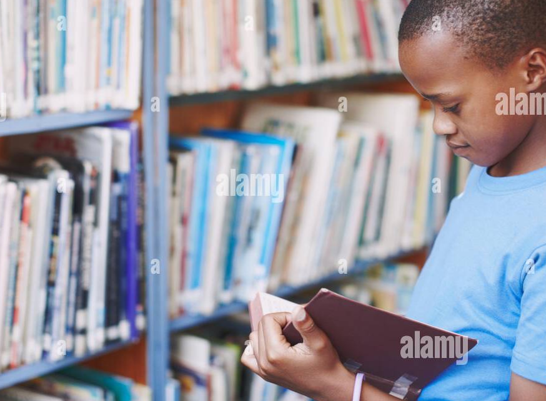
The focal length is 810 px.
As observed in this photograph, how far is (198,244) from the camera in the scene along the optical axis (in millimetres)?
1601

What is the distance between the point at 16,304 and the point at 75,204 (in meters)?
0.20

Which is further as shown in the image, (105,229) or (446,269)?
(105,229)

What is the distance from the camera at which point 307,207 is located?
5.83 feet

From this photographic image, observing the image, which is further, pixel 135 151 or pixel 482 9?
pixel 135 151

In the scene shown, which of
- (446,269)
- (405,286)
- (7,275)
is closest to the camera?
(446,269)

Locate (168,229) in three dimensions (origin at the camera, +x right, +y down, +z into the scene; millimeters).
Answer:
(-197, 55, 1510)

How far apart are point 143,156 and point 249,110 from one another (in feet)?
1.82

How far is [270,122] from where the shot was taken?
1.91 meters

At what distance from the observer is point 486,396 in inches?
40.6

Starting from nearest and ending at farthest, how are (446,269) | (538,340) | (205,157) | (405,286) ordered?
(538,340), (446,269), (205,157), (405,286)

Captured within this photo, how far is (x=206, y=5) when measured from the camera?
5.11ft

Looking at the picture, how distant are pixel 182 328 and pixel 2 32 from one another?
2.30 feet

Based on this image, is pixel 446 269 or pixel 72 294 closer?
pixel 446 269

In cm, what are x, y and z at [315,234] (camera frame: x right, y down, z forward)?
(9, 8, 180)

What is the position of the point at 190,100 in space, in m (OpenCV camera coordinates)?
(-0.17, -0.20, 1.64)

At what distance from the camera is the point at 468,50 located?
3.12ft

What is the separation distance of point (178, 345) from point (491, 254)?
0.89 metres

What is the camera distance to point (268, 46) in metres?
1.69

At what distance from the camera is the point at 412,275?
217 centimetres

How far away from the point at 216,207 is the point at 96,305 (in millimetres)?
317

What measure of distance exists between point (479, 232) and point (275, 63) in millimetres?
785

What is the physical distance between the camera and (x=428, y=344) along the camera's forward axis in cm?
96
